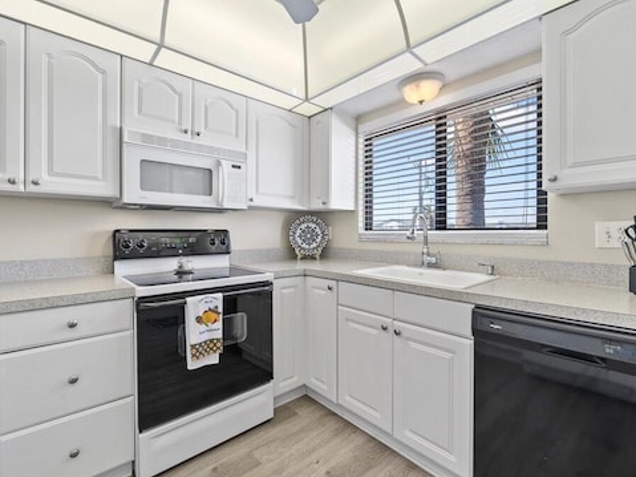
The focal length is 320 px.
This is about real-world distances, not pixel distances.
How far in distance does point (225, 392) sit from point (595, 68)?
2286 mm

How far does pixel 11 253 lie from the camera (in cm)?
157

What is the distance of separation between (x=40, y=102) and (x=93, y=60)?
1.19ft

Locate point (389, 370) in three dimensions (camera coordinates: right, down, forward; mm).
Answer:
(363, 688, 1721)

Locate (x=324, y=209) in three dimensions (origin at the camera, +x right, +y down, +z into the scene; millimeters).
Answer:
(36, -246, 2619)

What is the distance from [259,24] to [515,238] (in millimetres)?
2046

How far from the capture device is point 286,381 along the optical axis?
2124 mm

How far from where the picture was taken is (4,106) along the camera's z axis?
4.34 feet

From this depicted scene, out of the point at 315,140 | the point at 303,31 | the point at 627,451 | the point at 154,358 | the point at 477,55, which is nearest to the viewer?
the point at 627,451

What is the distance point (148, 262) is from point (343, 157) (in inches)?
66.2

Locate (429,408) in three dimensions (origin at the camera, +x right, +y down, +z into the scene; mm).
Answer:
(513, 798, 1563)

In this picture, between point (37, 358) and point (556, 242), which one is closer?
point (37, 358)

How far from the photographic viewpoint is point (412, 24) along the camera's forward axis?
5.82ft

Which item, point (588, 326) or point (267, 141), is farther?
point (267, 141)

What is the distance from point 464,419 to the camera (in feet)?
4.74

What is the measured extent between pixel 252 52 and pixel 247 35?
0.10 meters

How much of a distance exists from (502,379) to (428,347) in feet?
1.03

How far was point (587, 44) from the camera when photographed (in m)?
1.38

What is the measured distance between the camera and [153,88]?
1.78 m

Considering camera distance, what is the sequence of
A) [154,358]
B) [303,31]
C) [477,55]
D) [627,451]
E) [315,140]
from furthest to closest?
[315,140] → [303,31] → [477,55] → [154,358] → [627,451]

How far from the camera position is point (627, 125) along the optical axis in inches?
51.4

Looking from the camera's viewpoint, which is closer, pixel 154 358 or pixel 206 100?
pixel 154 358

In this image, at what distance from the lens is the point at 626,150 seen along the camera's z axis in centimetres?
132
